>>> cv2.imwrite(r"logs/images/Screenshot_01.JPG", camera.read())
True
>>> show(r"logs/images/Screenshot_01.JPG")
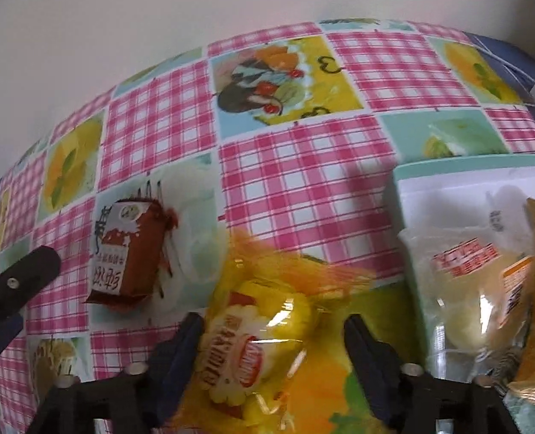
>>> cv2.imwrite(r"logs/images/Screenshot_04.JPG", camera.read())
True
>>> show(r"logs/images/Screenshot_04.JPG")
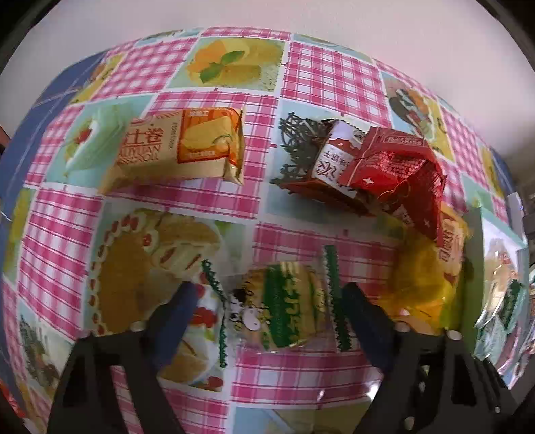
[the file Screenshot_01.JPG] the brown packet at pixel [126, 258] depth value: 0.14m.
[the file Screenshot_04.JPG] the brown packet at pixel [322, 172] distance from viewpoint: 0.12m.
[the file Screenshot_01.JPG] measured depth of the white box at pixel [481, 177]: 0.14m.
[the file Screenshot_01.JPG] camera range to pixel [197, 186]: 0.18m.
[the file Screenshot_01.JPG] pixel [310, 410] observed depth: 0.11m.
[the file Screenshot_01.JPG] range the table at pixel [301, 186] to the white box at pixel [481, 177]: 0.13m.
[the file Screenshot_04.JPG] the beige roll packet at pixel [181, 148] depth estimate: 0.11m.
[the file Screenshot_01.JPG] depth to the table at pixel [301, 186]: 0.17m.
